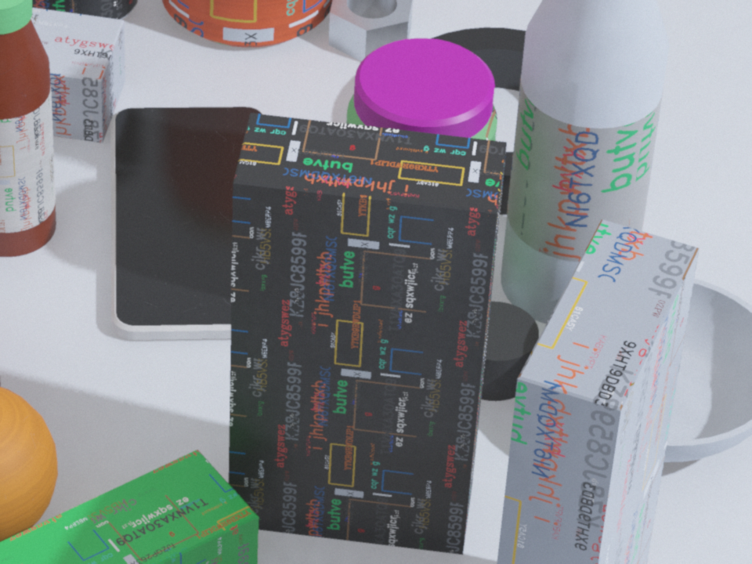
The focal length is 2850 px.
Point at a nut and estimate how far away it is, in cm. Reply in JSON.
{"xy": [368, 24], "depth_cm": 137.9}
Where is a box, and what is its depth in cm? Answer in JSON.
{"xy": [360, 328], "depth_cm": 107.8}
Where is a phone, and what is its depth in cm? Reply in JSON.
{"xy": [173, 220], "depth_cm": 128.7}
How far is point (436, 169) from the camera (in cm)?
104.6
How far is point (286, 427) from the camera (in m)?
1.119
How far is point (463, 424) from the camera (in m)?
1.106
